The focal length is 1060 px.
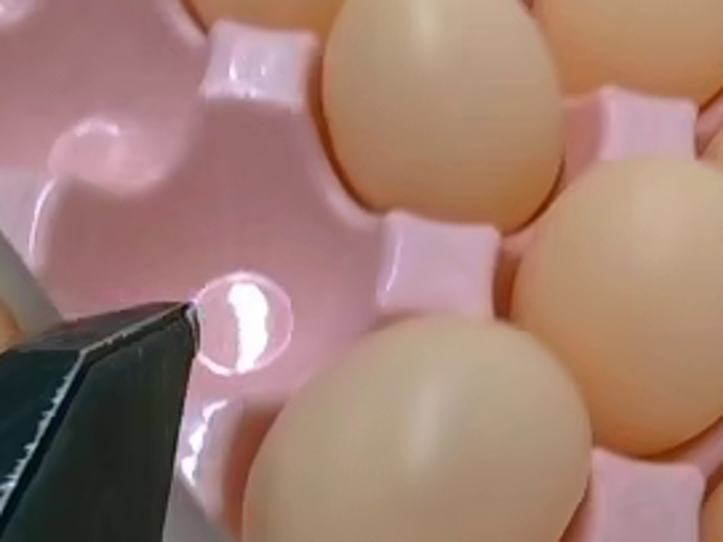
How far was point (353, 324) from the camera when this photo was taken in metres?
0.161

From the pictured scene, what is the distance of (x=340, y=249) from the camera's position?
0.164 m

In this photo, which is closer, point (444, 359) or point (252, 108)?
point (444, 359)

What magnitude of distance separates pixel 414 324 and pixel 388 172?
32 mm

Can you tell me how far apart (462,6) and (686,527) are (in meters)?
0.086

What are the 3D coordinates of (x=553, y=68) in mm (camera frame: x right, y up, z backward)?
(33, 35, -178)

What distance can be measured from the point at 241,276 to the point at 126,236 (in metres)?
0.019

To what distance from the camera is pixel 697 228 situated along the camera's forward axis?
14.7cm

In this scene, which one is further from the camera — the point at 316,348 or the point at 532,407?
the point at 316,348

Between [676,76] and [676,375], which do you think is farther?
[676,76]

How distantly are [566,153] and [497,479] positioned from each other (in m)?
0.066

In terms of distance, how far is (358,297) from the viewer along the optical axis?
161mm

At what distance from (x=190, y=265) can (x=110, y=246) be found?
0.014m

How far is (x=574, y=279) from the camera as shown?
0.475ft

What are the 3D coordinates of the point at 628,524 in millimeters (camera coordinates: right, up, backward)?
(36, -34, -140)

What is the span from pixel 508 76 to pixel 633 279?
0.041 metres

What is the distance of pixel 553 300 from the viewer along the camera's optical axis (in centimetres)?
14.6

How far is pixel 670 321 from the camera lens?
0.143 metres

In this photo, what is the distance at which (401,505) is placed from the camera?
0.125m

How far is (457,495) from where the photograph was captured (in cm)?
12.6

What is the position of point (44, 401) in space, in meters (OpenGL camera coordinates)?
(-0.021, -0.009, -0.071)
